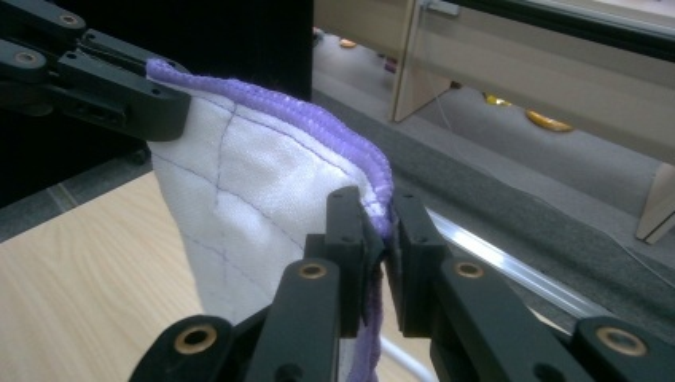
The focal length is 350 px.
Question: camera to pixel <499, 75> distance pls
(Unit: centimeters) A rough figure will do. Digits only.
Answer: 141

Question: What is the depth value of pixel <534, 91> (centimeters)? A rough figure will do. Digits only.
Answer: 136

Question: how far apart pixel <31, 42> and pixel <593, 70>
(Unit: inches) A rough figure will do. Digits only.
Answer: 59

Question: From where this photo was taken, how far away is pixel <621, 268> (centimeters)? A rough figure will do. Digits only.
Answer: 124

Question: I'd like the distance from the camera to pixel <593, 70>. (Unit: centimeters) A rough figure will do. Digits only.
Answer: 119

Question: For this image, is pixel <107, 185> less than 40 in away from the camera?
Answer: Nope

